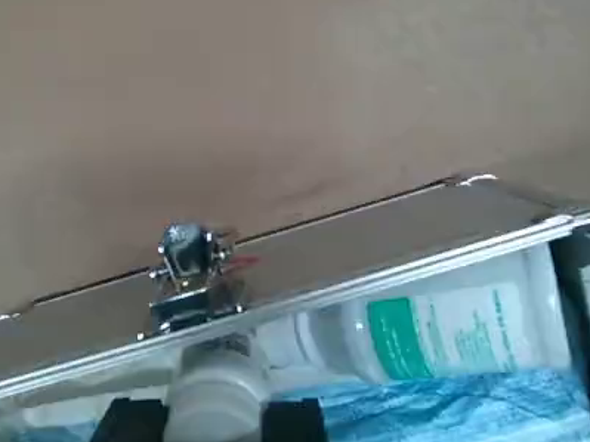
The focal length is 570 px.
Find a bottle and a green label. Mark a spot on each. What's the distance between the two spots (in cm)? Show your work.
Bottle: pixel (485, 317), depth ≈ 16.8 cm
Green label: pixel (392, 327), depth ≈ 17.5 cm
Gap across the image ≈ 2.6 cm
Depth gap = 17.5 - 16.8 = 0.7 cm
Total distance = √(gap across the image² + depth gap²) = √(2.6² + 0.7²) = 2.7 cm
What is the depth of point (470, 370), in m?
0.176
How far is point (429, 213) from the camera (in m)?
0.215
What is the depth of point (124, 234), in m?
0.283
